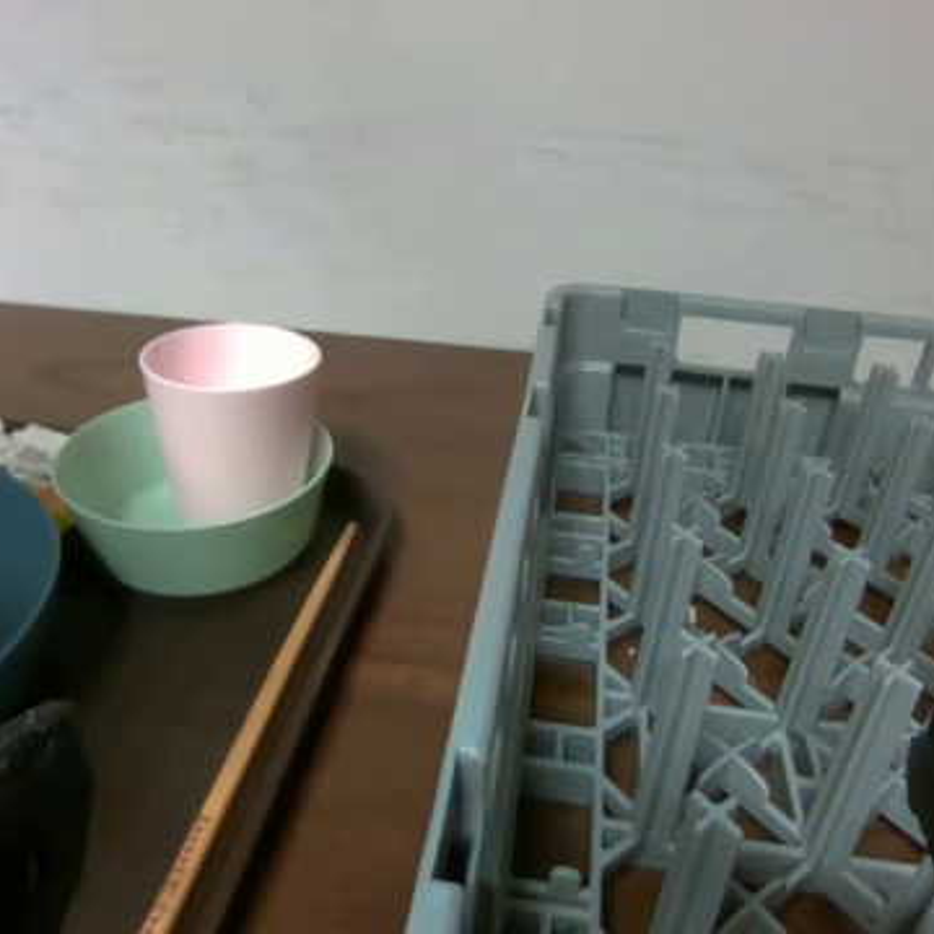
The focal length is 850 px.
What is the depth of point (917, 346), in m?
0.481
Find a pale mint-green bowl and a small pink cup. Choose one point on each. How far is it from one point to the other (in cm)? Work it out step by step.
Pale mint-green bowl: pixel (175, 559), depth ~ 33.6 cm
Small pink cup: pixel (232, 476), depth ~ 35.4 cm
Gap across the image ~ 3.7 cm
Depth gap = 35.4 - 33.6 = 1.8 cm
Total distance = sqrt(gap across the image**2 + depth gap**2) = sqrt(3.7**2 + 1.8**2) = 4.1 cm
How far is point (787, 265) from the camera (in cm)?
55.9
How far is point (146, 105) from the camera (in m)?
0.556
